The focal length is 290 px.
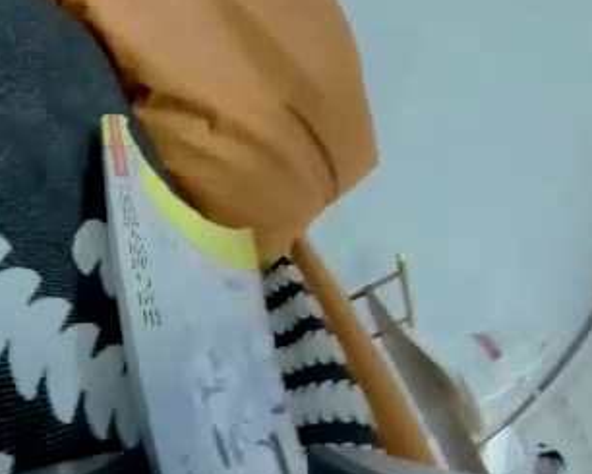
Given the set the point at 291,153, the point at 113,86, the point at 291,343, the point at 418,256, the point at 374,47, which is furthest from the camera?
the point at 418,256

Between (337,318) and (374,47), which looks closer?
(337,318)

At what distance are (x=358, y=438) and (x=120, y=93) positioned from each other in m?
0.415

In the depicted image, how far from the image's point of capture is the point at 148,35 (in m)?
0.255

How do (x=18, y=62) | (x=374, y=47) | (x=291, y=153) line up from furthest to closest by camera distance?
(x=374, y=47), (x=291, y=153), (x=18, y=62)

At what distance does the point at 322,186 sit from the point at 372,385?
30.2cm

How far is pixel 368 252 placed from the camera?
910 mm

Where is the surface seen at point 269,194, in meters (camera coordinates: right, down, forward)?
(-0.034, -0.058, 0.398)

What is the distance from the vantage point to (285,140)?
15.65 inches

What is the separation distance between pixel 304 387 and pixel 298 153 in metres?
0.308

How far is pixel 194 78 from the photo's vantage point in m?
0.298

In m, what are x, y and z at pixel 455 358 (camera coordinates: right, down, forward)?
(0.678, 0.466, 1.100)

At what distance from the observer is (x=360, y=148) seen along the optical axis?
52.2cm

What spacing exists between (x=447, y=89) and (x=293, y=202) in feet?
1.829

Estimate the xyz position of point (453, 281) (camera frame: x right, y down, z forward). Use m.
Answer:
(0.589, 0.144, 1.053)

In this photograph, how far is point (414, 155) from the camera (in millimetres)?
768

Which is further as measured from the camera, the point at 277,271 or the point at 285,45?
the point at 277,271

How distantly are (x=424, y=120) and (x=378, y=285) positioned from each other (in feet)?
1.500

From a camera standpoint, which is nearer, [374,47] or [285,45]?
[285,45]

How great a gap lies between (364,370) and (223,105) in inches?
14.05

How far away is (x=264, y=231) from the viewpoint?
1.334 ft

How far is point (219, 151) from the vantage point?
0.339 meters

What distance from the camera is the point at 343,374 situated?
294 millimetres
